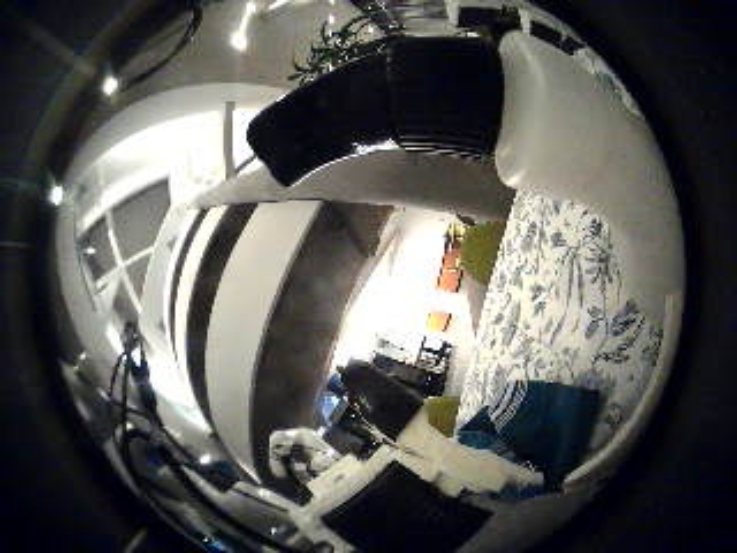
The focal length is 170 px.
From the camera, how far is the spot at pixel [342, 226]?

Depth: 247.6 cm.

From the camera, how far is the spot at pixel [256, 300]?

Depth: 188.2 cm.

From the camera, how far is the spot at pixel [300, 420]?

Depth: 267.5 cm.

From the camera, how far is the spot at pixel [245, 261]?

Depth: 212.6 cm.

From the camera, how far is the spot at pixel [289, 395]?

Depth: 230.1 cm.

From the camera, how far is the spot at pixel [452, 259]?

Depth: 526.1 cm.

